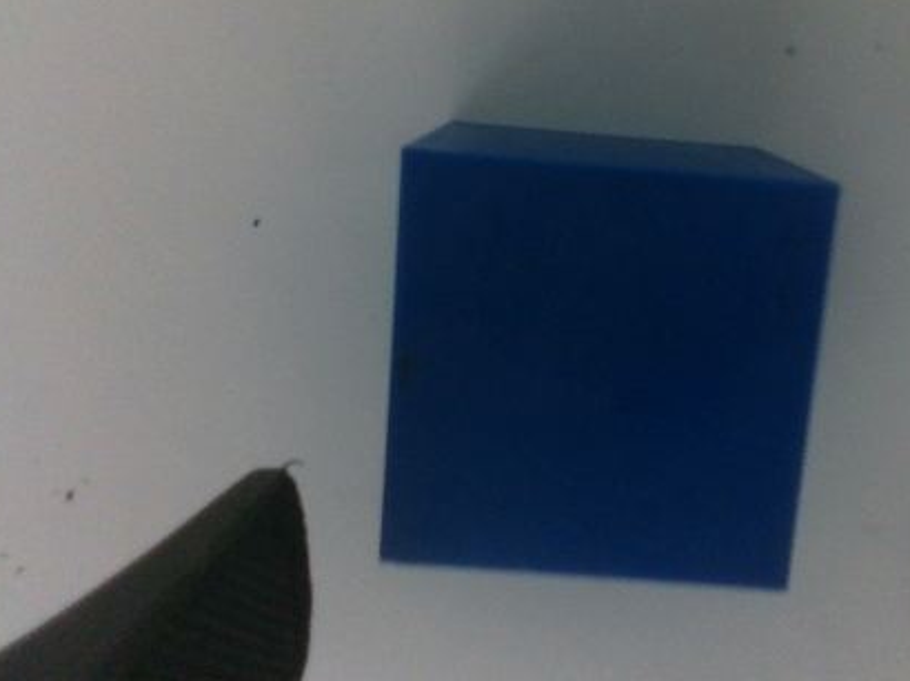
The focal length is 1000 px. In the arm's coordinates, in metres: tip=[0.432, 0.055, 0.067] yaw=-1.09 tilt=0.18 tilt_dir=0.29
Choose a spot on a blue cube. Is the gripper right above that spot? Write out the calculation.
Blue cube: pixel (613, 269)
Where the gripper would land: (614, 498)
Error right in the picture ≈ 0.002 m
Error up in the picture ≈ 0.029 m
Picture right, in the arm's axes = (cos(yaw), sin(yaw)) = (cos(-1.09), sin(-1.09)) = (0.462, -0.887)
Picture up, in the arm's axes = (-sin(yaw), cos(yaw)) = (0.887, 0.462)
Move = error right · picture right + error up · picture up = 0.002 · (0.462, -0.887) + 0.029 · (0.887, 0.462) = (0.027, 0.012) m
New position = tip + move = (0.432, 0.055) + (0.027, 0.012) = (0.459, 0.067) m
Length of the move = √(0.027² + 0.012²) = 0.030 m
Lined up (within 0.02 m)? 0.030 ≥ 0.02, so no
